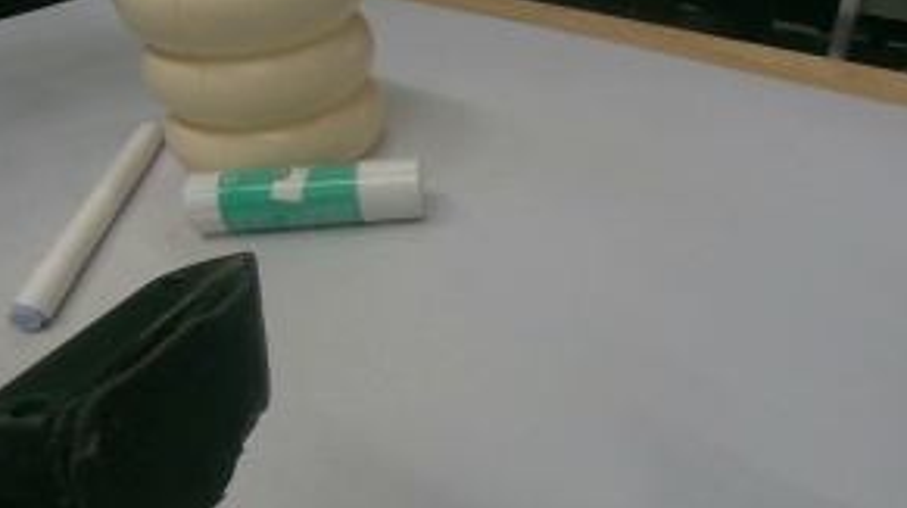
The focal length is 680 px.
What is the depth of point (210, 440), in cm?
7.1
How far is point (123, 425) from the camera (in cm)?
5.8
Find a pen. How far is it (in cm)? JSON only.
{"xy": [57, 272], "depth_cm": 25.4}
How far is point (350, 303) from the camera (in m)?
0.252
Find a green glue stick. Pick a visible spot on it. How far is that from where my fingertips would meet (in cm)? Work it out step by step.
Where the fingertips would meet: pixel (579, 281), depth ~ 11.2 cm
Green glue stick: pixel (369, 191), depth ~ 27.8 cm
Ahead = object depth - fingertip depth = 27.8 - 11.2 = 16.6 cm
Right of the fingertips ~ -7.3 cm
Down from the fingertips ~ -2.7 cm
Straight-line distance = sqrt(ahead**2 + right**2 + down**2) = sqrt(16.6**2 + (-7.3)**2 + (-2.7)**2) = 18.3 cm
